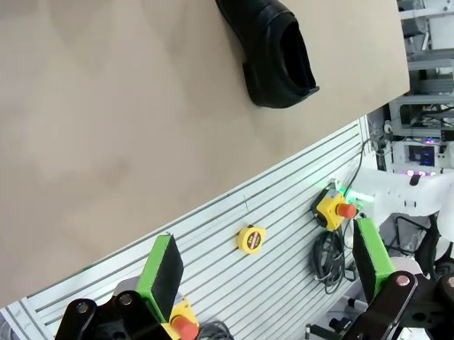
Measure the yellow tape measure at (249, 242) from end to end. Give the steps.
Real size: about 6.2 cm
Edges: (247, 254), (253, 226)
Size in pixels = sqrt((253 - 247)^2 + (254 - 226)^2) = 29 px
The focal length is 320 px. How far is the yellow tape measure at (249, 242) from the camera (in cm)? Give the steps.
Depth = focal length * real size / size in pixels = 320 * 6.2 / 29 = 68.4 cm
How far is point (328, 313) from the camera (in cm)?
93.5
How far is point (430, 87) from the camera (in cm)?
251.1
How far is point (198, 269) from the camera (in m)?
0.599
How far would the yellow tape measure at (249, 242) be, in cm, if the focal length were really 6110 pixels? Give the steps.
Depth = focal length * real size / size in pixels = 6110 * 6.2 / 29 = 1306.3 cm
